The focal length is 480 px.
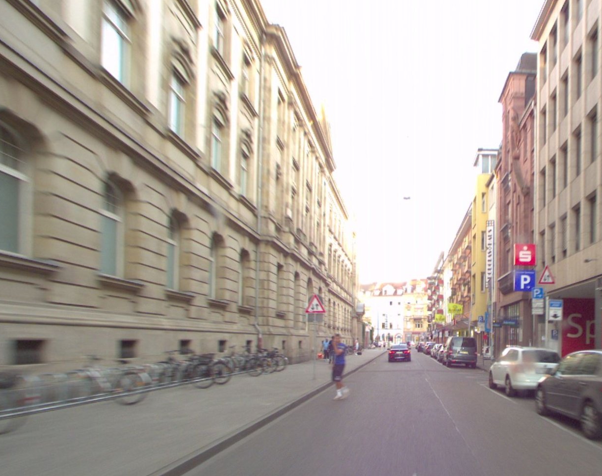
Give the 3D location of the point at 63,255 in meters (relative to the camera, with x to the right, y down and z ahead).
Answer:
(-5.10, 0.53, 12.13)

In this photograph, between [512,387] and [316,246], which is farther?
[316,246]

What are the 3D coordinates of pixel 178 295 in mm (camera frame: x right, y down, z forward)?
(-3928, 2013, 17129)

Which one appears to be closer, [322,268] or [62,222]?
[62,222]

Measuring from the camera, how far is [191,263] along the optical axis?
18.4m

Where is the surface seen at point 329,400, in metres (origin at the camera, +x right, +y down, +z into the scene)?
(0.71, 4.11, 11.94)

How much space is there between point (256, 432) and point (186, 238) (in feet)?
37.4

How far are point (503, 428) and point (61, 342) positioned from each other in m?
9.39

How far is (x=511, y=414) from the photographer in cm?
872

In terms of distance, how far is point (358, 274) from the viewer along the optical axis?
76.3m

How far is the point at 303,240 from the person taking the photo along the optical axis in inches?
1287

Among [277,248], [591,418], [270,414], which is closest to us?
[591,418]

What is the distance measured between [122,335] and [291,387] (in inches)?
182

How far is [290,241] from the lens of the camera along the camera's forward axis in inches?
1158

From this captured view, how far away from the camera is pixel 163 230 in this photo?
17861 millimetres

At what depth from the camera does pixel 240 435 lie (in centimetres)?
764

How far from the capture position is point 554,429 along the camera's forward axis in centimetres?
718

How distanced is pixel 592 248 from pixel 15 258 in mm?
18238

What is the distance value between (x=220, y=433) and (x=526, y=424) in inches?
207

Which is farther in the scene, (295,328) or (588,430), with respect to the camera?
(295,328)

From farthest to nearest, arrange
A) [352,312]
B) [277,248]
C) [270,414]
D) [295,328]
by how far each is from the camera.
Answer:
1. [352,312]
2. [295,328]
3. [277,248]
4. [270,414]

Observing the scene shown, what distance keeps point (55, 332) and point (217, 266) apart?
34.9 ft

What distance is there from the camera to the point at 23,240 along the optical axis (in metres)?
11.8
